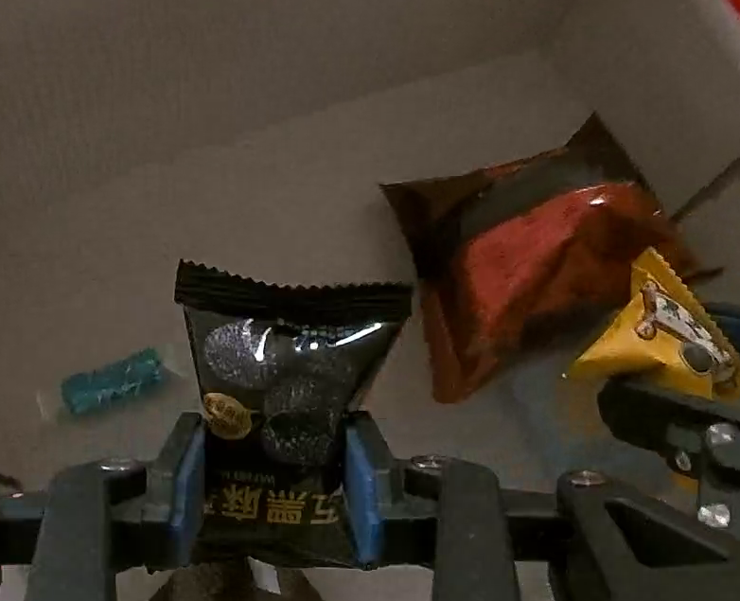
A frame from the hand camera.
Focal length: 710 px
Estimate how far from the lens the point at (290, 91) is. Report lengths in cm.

24.5

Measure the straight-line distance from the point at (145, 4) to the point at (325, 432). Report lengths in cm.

12.7

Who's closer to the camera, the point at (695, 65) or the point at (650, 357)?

point at (650, 357)

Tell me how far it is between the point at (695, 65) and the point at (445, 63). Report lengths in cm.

10.1

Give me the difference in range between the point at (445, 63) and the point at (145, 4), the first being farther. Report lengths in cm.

9.4

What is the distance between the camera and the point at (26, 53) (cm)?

17.2

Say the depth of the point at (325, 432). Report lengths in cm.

14.3

